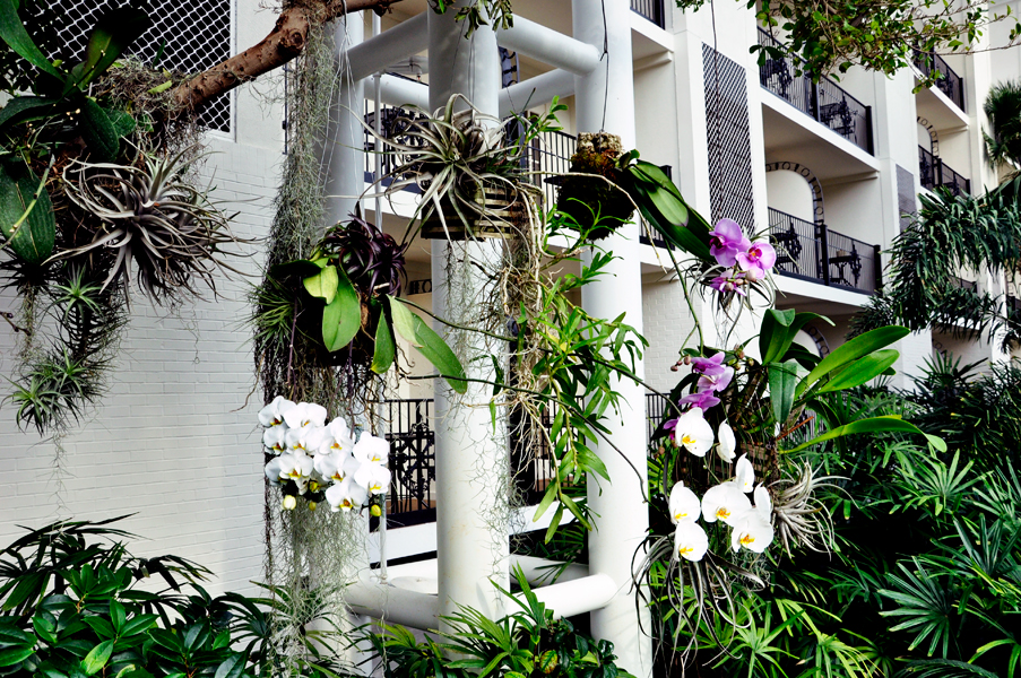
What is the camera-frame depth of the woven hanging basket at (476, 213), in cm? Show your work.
Opposite edges: (422, 210), (525, 210)
Actual size parallel to the image plane ≈ 19.3 cm
Size in pixels = 525 − 422 = 103 px
Focal length ≈ 770 px
Depth = focal length × actual size ÷ size in pixels = 770 × 19.3 ÷ 103 = 144.3 cm
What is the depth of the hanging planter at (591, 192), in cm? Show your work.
Opposite edges: (597, 132), (596, 239)
Actual size parallel to the image plane ≈ 23.6 cm
Size in pixels = √((597 − 596)² + (239 − 132)²) = 107 px
Depth = focal length × actual size ÷ size in pixels = 770 × 23.6 ÷ 107 = 169.8 cm
